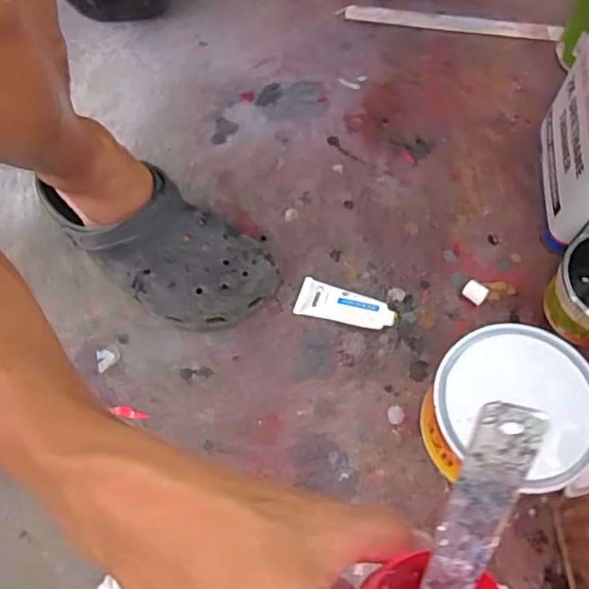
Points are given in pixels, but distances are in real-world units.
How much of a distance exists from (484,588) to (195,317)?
34.5 cm

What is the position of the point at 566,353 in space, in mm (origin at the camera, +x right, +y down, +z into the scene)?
(211, 46, 436)

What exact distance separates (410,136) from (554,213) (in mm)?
188

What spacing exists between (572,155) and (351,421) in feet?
1.04

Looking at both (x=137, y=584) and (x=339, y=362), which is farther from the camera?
(x=339, y=362)

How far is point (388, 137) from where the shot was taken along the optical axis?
64.4 centimetres

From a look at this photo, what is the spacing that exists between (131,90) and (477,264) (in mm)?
454

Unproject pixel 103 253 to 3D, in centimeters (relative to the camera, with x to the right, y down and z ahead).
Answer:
(-18.0, -3.9, 52.8)

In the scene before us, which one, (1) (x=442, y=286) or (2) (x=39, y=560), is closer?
(2) (x=39, y=560)

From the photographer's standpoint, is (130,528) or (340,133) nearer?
(130,528)

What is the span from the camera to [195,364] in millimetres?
526

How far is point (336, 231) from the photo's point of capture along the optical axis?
0.59m

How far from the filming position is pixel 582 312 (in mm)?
459

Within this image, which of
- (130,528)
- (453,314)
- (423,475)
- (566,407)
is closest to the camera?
(130,528)

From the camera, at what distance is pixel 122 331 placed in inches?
21.11

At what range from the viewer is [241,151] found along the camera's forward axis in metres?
0.64

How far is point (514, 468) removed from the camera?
0.18 m

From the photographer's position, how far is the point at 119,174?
0.49 metres

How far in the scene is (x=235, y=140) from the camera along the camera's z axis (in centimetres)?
64.4

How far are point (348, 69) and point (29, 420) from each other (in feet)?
1.95

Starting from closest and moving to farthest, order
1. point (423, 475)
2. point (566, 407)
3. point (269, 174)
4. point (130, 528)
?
1. point (130, 528)
2. point (566, 407)
3. point (423, 475)
4. point (269, 174)

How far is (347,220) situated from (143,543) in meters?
0.43

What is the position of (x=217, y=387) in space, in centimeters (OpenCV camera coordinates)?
(-7.0, 8.5, 51.8)
